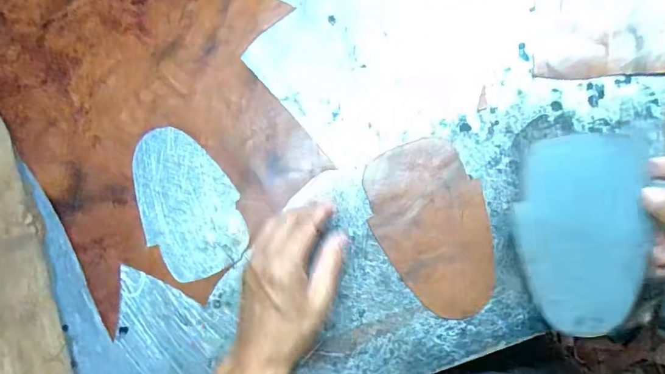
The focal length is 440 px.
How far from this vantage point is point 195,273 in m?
0.437

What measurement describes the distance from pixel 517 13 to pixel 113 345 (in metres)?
0.510

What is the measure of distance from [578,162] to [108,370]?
0.457 m

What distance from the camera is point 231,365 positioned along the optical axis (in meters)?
0.337

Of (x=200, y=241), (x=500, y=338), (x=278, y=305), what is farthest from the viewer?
(x=200, y=241)

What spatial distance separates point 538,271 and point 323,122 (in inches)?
9.23

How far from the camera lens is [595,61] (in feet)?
1.382

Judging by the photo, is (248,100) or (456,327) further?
(248,100)

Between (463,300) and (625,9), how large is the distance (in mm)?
315

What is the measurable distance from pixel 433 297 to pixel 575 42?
0.278 metres

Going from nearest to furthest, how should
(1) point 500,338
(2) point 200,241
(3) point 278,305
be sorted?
(3) point 278,305 < (1) point 500,338 < (2) point 200,241

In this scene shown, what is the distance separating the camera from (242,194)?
444mm

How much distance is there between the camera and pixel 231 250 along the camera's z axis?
43.9cm

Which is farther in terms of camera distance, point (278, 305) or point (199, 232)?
point (199, 232)

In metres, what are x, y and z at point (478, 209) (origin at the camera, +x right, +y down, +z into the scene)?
(0.137, 0.021, 0.417)

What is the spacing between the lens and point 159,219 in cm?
44.5

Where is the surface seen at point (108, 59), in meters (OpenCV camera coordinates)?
(-0.234, -0.133, 0.464)

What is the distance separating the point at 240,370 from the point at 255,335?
27mm

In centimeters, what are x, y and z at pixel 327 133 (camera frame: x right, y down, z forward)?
(-0.5, -5.3, 44.0)

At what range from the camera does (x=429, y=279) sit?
41.1 centimetres

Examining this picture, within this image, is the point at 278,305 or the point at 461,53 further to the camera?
the point at 461,53

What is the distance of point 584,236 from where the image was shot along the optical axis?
13.52 inches

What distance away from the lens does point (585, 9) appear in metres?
0.428
